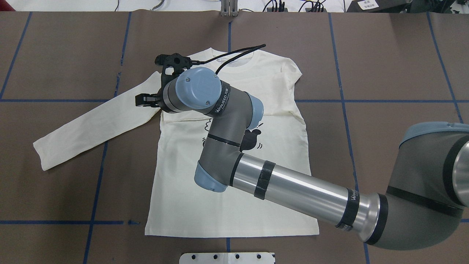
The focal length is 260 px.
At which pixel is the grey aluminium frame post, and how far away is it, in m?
(229, 7), 0.986 m
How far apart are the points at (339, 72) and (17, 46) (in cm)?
121.3
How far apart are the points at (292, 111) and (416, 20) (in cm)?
67.5
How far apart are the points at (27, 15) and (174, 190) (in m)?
0.946
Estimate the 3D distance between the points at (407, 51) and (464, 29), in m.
0.286
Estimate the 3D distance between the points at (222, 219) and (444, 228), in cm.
52.2
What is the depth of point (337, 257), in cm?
72.8
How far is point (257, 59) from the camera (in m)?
0.955
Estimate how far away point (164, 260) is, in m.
0.718
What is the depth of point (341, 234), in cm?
74.4
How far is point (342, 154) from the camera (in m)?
0.831
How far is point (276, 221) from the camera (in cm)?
75.8
